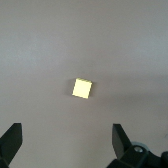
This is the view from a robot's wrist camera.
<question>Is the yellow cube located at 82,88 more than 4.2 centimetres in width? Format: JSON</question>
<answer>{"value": true}</answer>
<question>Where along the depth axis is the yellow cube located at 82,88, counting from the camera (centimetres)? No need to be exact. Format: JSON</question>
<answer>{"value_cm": 58}</answer>
